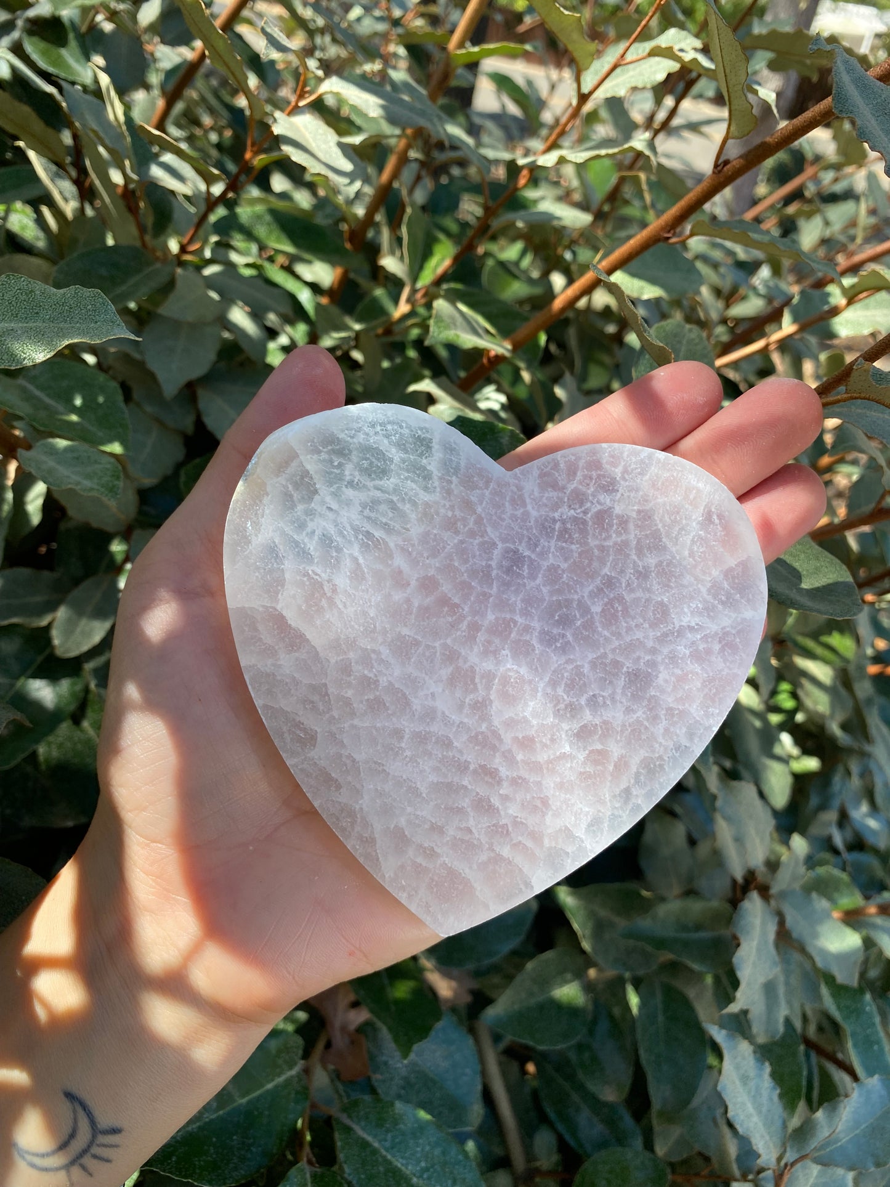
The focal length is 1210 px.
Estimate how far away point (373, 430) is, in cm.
26.3
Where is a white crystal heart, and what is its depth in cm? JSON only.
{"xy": [485, 641], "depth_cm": 26.6}
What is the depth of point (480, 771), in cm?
26.5
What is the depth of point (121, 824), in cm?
26.8
